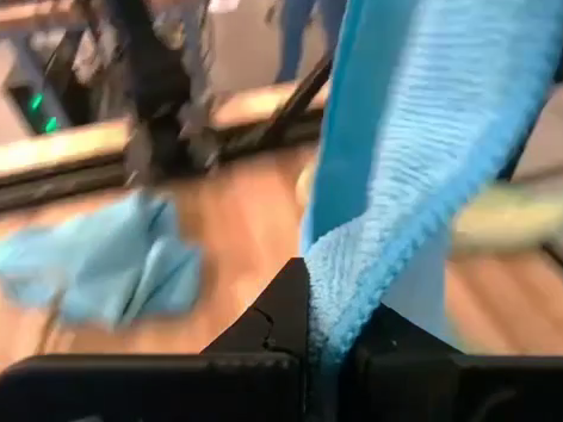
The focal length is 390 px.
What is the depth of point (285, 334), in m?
0.06
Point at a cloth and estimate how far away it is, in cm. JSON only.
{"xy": [106, 265], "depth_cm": 38.2}
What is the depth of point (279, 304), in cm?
7.5
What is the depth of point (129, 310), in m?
0.36
